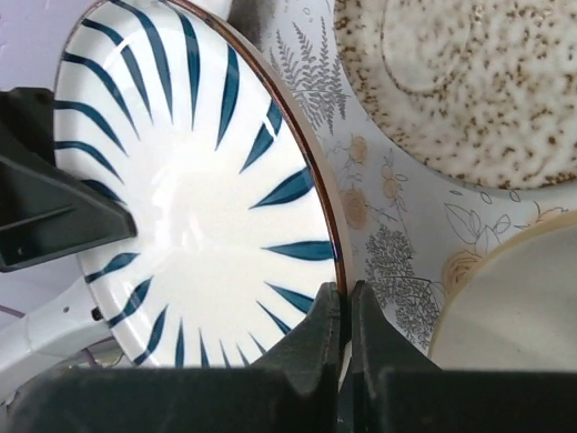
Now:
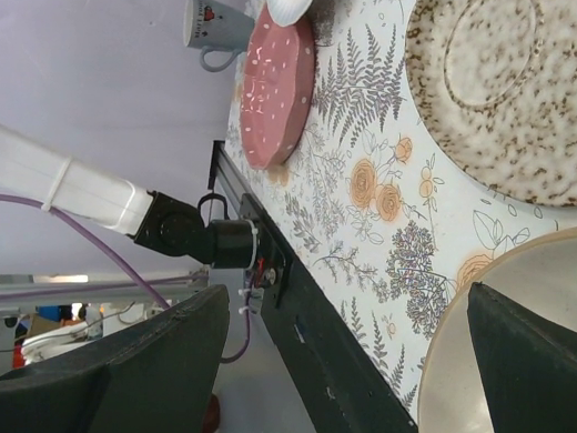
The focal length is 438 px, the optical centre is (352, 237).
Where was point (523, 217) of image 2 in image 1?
[499, 203]
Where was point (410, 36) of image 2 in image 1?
[338, 27]
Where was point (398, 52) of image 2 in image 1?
[332, 47]
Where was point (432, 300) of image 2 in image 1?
[420, 306]
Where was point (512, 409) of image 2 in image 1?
on the gripper
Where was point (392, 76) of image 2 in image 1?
[330, 73]
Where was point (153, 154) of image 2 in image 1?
hidden
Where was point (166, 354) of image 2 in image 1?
on the gripper
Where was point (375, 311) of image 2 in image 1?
hidden
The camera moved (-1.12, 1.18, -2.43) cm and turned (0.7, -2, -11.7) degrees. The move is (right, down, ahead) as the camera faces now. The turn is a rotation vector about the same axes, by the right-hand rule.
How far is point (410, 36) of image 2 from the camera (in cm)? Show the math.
In image 1: (338, 27)
Lens distortion: small
Without the rotation = (338, 27) rotated by (-0.7, 2, 11.7) degrees = (395, 36)
Shift in x = 395 - 410 = -15 px
Pixels from centre = 395 - 352 = 43 px
Depth = (focal length * move right - pixels from centre * move ahead) / shift = (438 * (-1.12) - 43 * (-2.43)) / (-15) = (-490.56 - (-104.49)) / (-15) = -386.07 / (-15) = 25.7 cm
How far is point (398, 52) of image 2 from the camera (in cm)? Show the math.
In image 1: (332, 47)
Lens distortion: small
Without the rotation = (332, 47) rotated by (-0.7, 2, 11.7) degrees = (385, 55)
Shift in x = 385 - 398 = -13 px
Pixels from centre = 385 - 352 = 33 px
Depth = (focal length * move right - pixels from centre * move ahead) / shift = (438 * (-1.12) - 33 * (-2.43)) / (-13) = (-490.56 - (-80.19)) / (-13) = -410.37 / (-13) = 31.6 cm
